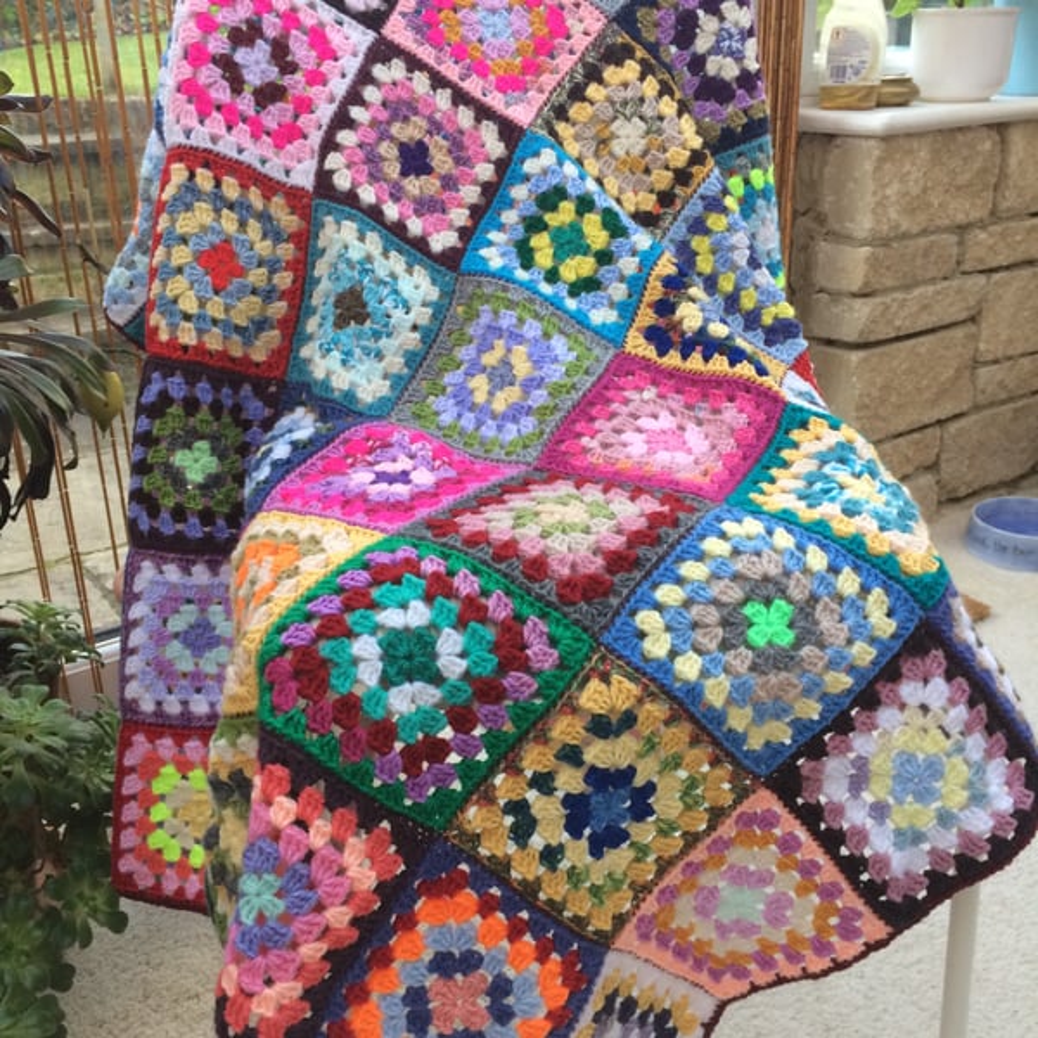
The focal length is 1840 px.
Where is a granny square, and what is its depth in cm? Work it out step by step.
Position in the image: (414, 673)
Edge pixels: (262, 691), (587, 656)
Size in pixels = sqrt((587 - 262)^2 + (691 - 656)^2) = 327 px
Physical size: about 17.0 cm
Depth = focal length * physical size / size in pixels = 1840 * 17.0 / 327 = 95.7 cm
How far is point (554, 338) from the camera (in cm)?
111.4
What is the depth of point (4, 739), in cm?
120.4
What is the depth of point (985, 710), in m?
1.007
